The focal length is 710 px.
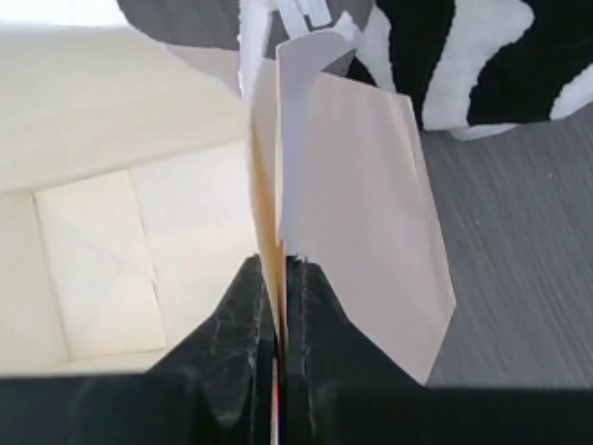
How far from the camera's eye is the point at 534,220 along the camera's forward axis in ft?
1.666

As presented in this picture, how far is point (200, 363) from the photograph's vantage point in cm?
9.0

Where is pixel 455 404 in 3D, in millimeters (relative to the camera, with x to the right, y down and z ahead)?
(8, 9, 34)

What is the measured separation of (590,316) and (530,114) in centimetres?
17.5

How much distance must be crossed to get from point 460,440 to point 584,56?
413mm

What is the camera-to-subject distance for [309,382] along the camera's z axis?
0.083 meters

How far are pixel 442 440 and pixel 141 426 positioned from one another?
0.014 meters

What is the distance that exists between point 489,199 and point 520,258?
48 millimetres

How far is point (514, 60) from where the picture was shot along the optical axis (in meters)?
0.412

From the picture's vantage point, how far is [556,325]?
510 mm

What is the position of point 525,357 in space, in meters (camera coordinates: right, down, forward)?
(0.164, 0.097, 0.508)

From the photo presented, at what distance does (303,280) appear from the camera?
12.9 centimetres

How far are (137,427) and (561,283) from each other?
20.35 inches

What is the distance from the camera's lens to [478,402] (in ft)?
0.113

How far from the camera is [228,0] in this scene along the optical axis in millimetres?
486

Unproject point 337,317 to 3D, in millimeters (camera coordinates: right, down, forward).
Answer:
(6, 14, 108)

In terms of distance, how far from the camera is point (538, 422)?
0.034 metres

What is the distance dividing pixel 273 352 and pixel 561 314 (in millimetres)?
459
